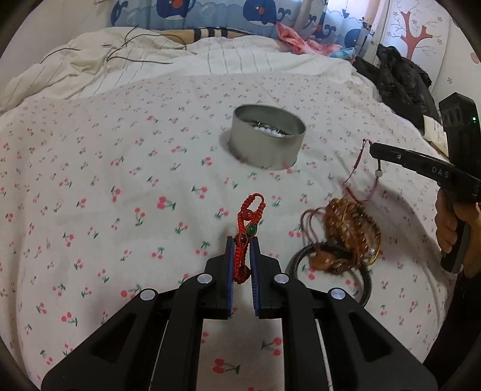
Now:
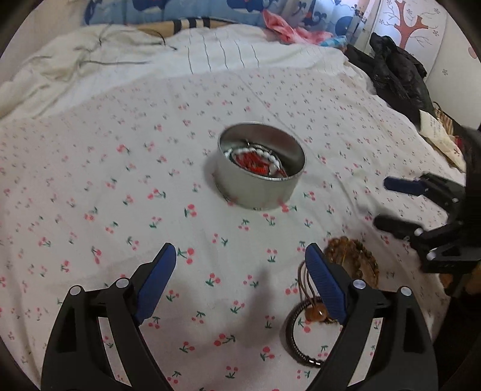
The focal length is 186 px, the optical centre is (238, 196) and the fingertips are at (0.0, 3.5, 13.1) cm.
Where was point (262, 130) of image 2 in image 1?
[271, 113]
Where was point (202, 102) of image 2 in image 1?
[220, 94]
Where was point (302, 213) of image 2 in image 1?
[305, 175]
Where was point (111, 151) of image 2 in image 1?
[140, 121]
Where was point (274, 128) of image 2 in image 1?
[281, 110]
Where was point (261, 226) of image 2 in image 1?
[268, 178]
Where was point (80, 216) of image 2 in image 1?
[106, 163]
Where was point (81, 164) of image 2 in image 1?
[111, 128]
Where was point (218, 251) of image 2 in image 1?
[228, 190]
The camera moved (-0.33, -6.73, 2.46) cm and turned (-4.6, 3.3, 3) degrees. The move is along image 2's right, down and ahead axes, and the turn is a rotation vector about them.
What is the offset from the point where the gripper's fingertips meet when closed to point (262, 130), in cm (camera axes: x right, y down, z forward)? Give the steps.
Match in image 1: (271, 113)
Lens distortion: too large to triangulate
Depth by eye ≈ 22.8 cm
Right of the camera ≈ 3.0 cm
Down from the camera ≈ -8.5 cm
Offset = (right, down, depth) - fingertips = (3.0, -8.5, 22.8) - (0.0, 3.5, 13.1) = (3.0, -12.0, 9.7) cm
Between the fingers? no
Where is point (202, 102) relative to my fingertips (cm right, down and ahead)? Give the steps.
Match in image 1: (220, 94)
Lens distortion: too large to triangulate
Depth by eye ≈ 29.6 cm
Right of the camera ≈ -6.4 cm
Down from the camera ≈ -16.6 cm
Offset = (right, down, depth) - fingertips = (-6.4, -16.6, 29.6) - (0.0, 3.5, 13.1) = (-6.4, -20.1, 16.5) cm
Between the fingers? no
